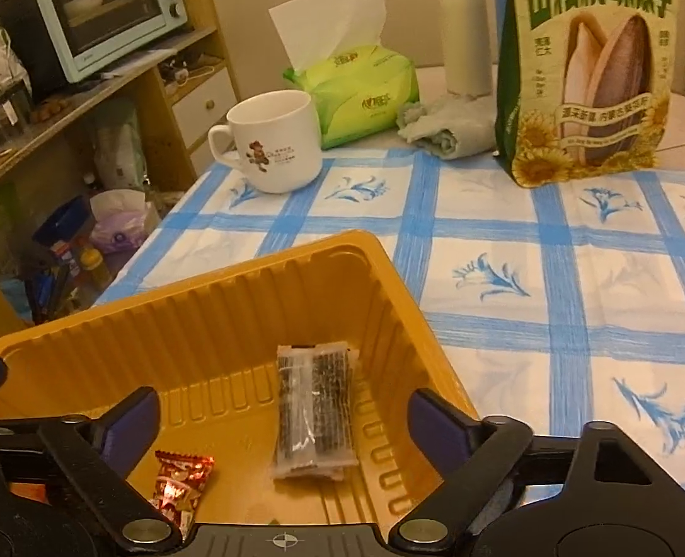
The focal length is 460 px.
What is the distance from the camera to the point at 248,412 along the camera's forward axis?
0.278m

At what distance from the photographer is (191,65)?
1103 mm

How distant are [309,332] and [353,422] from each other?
0.219ft

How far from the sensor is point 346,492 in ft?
0.755

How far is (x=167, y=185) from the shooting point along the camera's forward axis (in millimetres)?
1126

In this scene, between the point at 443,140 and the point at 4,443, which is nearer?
the point at 4,443

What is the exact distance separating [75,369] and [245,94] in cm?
116.6

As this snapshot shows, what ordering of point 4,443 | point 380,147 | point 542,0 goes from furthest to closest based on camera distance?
point 380,147, point 542,0, point 4,443

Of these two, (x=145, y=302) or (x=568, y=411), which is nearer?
(x=568, y=411)

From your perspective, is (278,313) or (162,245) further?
(162,245)

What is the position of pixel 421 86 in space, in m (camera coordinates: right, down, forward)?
(0.119, -0.273, 0.632)

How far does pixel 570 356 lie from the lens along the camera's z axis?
27.4cm

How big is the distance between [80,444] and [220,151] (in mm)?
436

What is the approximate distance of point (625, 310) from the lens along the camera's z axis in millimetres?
291

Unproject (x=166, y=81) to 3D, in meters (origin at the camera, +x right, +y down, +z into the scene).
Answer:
(-0.407, -0.471, 0.993)

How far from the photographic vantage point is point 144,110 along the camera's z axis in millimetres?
992

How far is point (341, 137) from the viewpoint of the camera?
51.1 centimetres

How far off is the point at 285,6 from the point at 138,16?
757mm

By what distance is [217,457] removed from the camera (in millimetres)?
254

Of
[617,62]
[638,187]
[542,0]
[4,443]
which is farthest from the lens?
[638,187]

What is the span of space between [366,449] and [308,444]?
0.118ft

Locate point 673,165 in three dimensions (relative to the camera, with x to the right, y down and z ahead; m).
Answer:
(0.370, -0.122, 0.415)

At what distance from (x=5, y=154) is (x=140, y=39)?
51.2 centimetres
